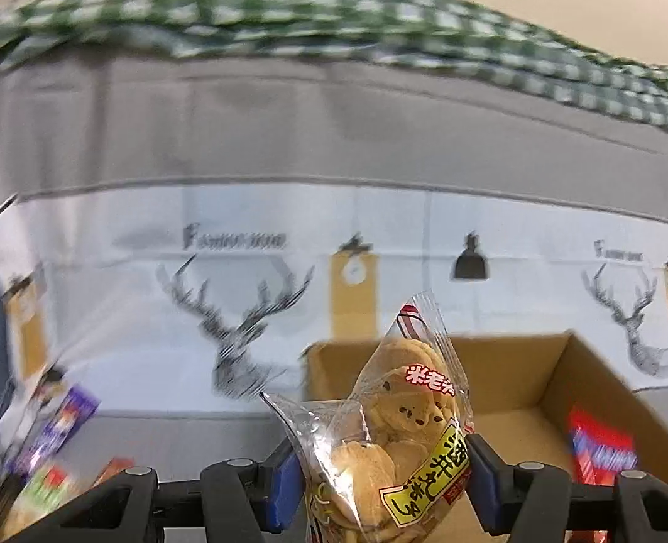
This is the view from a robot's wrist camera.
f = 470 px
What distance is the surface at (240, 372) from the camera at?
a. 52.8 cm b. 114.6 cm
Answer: a
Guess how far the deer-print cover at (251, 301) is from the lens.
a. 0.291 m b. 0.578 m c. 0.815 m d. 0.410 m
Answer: b
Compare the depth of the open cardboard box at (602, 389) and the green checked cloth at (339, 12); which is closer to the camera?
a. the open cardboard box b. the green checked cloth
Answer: a
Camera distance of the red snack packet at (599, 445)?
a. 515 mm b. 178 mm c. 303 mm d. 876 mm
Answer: b
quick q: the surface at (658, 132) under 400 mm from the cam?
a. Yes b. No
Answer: b
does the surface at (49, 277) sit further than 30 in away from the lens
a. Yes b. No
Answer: b
